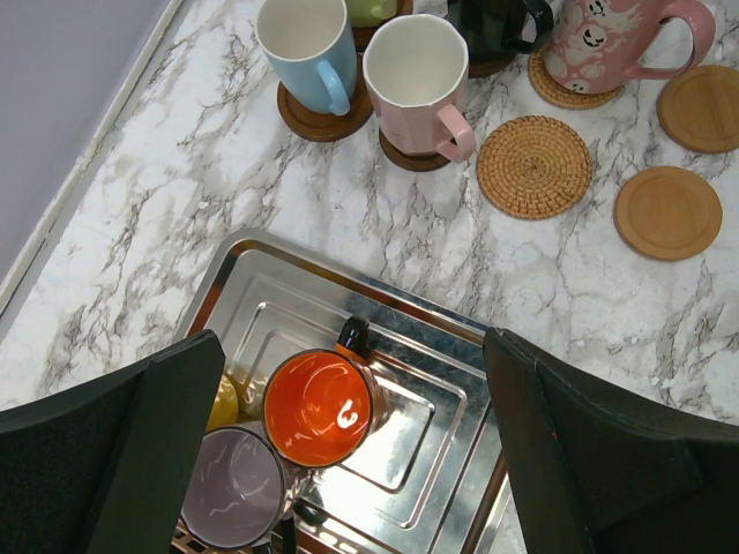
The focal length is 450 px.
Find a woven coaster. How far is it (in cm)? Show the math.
Location: (535, 166)
Edges: (477, 167), (590, 167)
Apparent size = 590 − 477 = 113 px
Physical size ≈ 10.7 cm
Distance from the camera = focal length × physical size / apparent size = 450 × 10.7 / 113 = 42.6 cm
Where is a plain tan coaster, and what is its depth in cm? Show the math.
Location: (667, 214)
Edges: (668, 167), (668, 260)
Apparent size = 260 − 167 = 93 px
Physical size ≈ 8.9 cm
Distance from the camera = focal length × physical size / apparent size = 450 × 8.9 / 93 = 43.1 cm
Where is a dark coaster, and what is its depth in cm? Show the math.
Location: (430, 162)
Edges: (381, 145), (438, 168)
Apparent size = √((438 − 381)² + (168 − 145)²) = 61 px
Physical size ≈ 6.5 cm
Distance from the camera = focal length × physical size / apparent size = 450 × 6.5 / 61 = 48.0 cm
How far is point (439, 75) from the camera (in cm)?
38.0
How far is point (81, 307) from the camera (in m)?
0.490
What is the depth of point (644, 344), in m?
0.397
